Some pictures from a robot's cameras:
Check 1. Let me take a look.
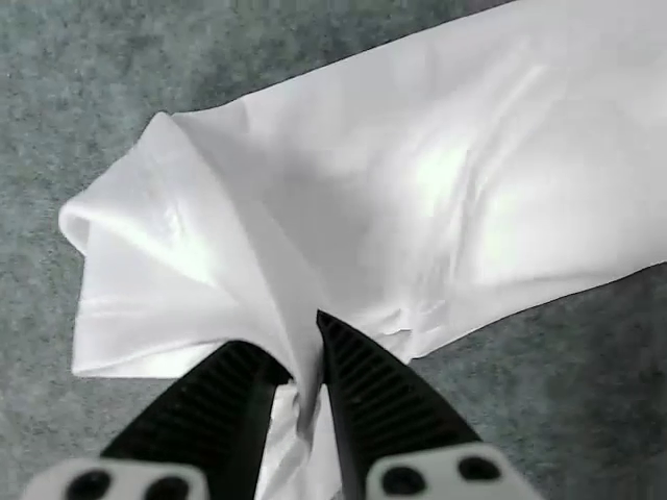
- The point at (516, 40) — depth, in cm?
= 17.9
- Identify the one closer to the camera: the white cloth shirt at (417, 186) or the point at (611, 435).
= white cloth shirt at (417, 186)
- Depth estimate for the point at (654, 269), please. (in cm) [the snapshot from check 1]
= 20.4
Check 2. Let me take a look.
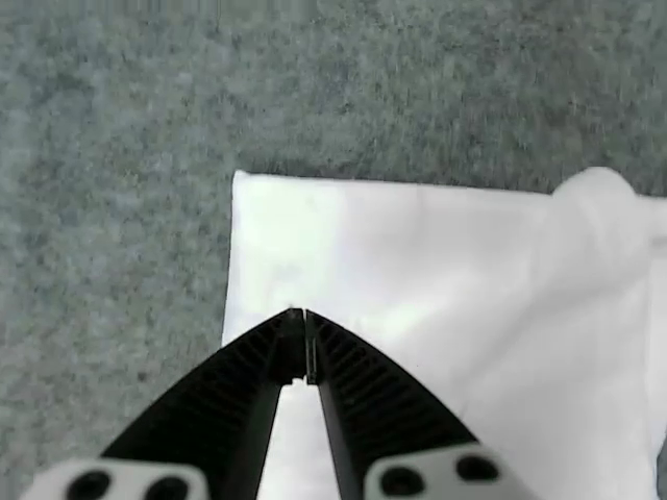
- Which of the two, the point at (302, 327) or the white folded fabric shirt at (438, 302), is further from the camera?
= white folded fabric shirt at (438, 302)
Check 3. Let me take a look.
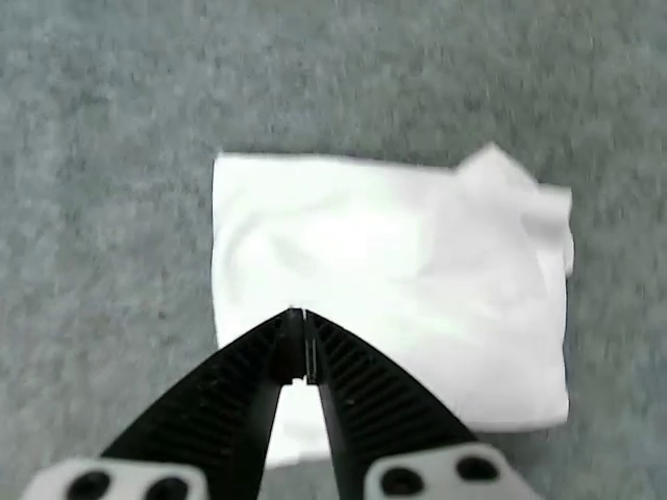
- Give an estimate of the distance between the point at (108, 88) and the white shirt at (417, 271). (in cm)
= 17.2
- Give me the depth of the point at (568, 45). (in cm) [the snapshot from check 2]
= 17.7
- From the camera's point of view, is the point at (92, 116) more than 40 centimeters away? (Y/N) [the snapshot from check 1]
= N
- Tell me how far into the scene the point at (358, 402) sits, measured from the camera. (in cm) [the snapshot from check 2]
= 9.3
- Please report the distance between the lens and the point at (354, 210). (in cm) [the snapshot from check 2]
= 17.5
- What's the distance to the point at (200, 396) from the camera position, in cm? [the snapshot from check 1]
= 9.4
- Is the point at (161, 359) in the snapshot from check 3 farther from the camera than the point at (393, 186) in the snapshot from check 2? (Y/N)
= Y
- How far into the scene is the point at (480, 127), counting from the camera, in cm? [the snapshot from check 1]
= 18.8
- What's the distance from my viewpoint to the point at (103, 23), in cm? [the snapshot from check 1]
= 19.8
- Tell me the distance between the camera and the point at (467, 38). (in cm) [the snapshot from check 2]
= 17.6
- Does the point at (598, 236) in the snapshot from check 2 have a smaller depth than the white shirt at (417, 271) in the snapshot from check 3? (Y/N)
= Y
